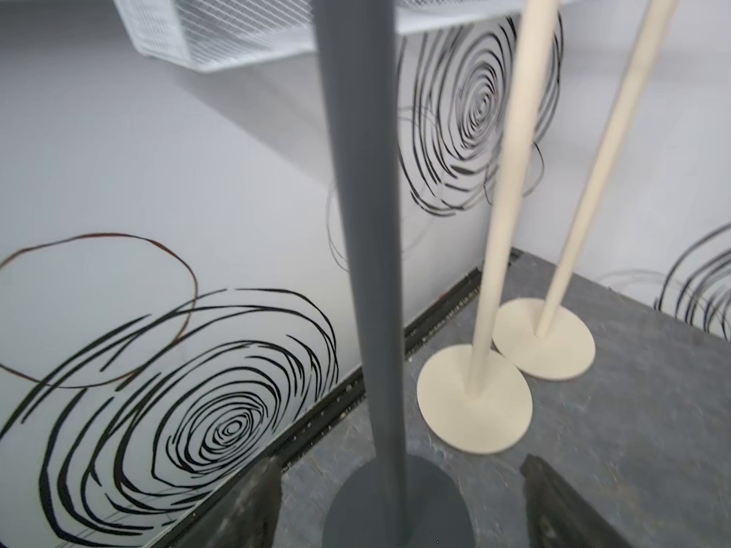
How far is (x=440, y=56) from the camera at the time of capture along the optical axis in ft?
1.221

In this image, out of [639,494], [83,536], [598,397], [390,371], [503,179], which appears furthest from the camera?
[598,397]

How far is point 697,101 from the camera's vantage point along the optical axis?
364 mm

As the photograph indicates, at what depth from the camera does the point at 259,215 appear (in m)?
0.306

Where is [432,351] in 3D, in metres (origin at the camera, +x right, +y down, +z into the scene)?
(0.095, 0.102, 0.445)

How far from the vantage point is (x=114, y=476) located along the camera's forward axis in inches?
12.20

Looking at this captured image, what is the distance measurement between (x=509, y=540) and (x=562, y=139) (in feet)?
1.707

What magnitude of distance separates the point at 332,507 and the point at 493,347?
0.889 feet

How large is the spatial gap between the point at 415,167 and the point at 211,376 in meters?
0.320

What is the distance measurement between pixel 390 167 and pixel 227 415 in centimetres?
36.6

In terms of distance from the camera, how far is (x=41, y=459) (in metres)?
0.268

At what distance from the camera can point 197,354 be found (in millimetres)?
319

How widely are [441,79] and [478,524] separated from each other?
17.70 inches

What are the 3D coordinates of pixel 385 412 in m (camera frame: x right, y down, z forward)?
(0.010, 0.062, 0.154)

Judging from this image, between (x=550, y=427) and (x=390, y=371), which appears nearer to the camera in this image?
(x=390, y=371)

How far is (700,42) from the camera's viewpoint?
0.345 meters

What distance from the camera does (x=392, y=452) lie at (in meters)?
0.179

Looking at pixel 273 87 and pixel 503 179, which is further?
pixel 273 87

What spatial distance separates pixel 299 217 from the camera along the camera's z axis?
1.097 ft

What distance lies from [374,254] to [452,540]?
0.309 m

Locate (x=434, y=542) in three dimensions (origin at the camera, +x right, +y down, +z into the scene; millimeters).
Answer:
(64, 230, 286)

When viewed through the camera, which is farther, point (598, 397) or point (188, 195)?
point (598, 397)

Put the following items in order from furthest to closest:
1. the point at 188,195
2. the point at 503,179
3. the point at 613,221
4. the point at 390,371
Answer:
the point at 613,221, the point at 188,195, the point at 503,179, the point at 390,371
